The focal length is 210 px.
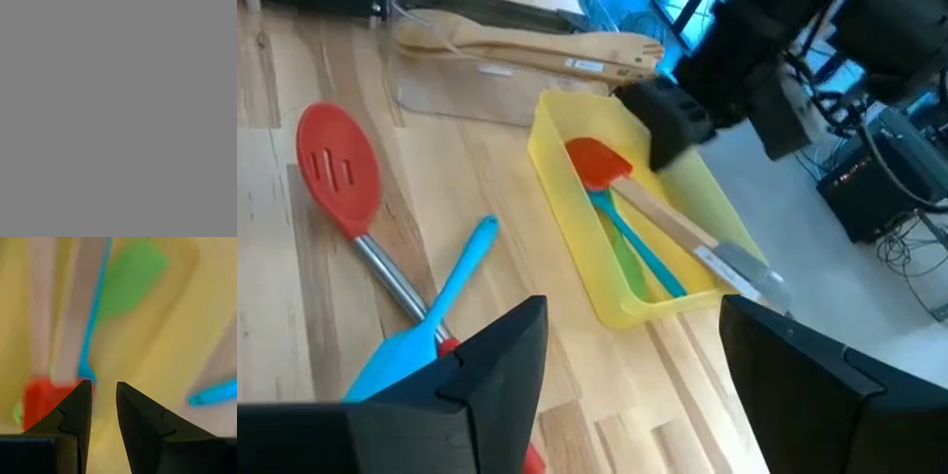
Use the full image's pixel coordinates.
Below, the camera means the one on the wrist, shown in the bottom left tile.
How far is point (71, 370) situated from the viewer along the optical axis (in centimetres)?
18.0

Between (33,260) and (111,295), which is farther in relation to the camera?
(111,295)

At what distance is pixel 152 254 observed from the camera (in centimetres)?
18.3

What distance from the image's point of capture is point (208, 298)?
207mm

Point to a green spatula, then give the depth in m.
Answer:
(136, 276), 0.187 m

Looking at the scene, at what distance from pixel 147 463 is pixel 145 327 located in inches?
5.86

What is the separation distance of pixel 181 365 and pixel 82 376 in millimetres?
99

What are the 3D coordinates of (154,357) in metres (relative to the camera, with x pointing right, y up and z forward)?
(0.034, -0.002, 0.216)

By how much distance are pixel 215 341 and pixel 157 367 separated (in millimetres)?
59

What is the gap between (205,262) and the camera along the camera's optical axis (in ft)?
0.645

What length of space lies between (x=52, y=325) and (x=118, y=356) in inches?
2.82

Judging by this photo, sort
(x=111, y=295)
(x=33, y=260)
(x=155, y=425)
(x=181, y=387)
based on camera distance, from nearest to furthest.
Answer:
(x=155, y=425), (x=33, y=260), (x=111, y=295), (x=181, y=387)

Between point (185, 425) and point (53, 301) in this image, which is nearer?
point (185, 425)

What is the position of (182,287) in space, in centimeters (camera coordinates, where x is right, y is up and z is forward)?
(5.6, 6.0, 20.0)

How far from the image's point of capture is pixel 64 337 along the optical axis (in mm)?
174

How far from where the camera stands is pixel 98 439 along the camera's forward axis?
0.235 meters

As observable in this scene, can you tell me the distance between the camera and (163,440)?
0.059 meters

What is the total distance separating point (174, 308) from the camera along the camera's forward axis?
204 millimetres
